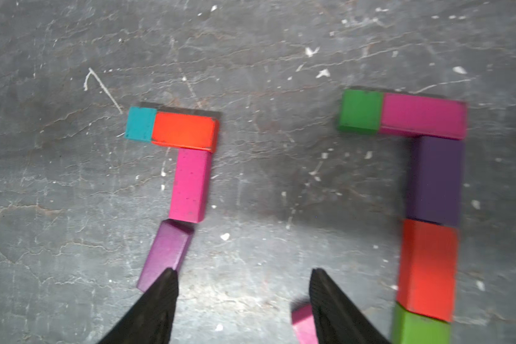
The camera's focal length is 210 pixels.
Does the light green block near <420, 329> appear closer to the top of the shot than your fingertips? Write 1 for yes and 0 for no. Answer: 0.
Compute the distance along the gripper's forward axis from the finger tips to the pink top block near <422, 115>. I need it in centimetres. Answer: 10 centimetres.
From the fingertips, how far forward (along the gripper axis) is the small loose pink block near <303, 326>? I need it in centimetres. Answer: 3 centimetres.
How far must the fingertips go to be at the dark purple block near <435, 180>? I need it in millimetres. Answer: 158 millimetres.
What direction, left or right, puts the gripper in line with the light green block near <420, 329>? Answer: Right.
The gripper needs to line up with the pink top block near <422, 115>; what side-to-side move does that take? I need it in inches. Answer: Right 5 inches.
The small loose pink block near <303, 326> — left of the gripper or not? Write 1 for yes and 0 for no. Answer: 0
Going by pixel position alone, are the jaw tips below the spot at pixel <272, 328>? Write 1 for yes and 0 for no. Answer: 0.
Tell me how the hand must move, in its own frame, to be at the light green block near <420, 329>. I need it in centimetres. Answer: Right 12 centimetres; down 8 centimetres; forward 2 centimetres.
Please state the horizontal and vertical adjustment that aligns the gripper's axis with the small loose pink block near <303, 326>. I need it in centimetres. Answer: Right 4 centimetres; down 9 centimetres.
